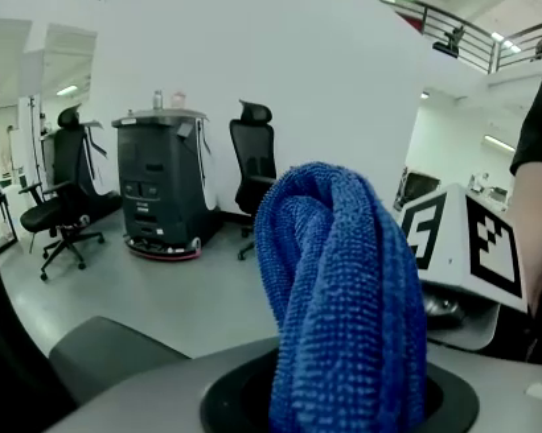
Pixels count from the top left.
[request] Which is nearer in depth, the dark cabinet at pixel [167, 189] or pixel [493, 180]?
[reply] dark cabinet at pixel [167, 189]
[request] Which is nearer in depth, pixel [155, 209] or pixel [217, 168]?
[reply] pixel [155, 209]
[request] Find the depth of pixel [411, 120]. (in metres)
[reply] 1.39
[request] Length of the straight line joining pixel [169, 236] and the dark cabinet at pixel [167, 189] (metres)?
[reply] 0.35
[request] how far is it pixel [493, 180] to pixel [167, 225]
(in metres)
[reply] 7.20
